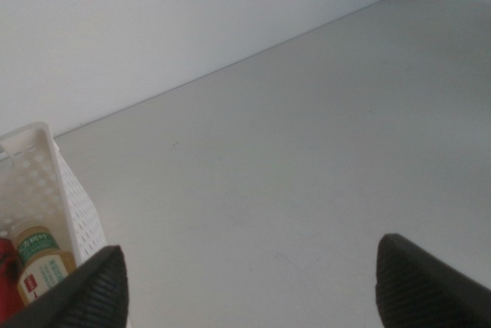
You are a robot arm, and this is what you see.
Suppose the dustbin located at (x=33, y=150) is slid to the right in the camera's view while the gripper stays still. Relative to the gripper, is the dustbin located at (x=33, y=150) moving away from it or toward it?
Toward it
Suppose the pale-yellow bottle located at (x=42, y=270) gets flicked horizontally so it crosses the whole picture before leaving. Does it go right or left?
Right
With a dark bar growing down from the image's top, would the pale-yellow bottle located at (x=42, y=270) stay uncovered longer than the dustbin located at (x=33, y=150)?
Yes
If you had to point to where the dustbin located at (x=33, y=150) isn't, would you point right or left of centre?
Right
